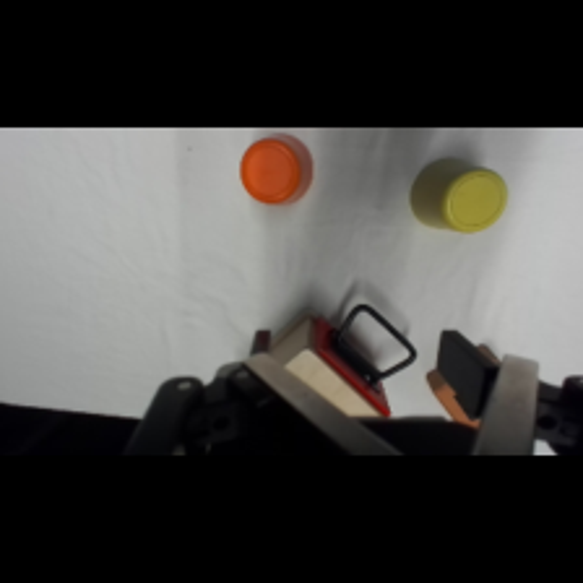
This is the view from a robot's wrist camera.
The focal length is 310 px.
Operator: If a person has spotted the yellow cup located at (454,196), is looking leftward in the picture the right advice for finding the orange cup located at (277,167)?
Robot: Yes.
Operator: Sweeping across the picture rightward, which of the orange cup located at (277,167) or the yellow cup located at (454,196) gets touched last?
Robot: The yellow cup.
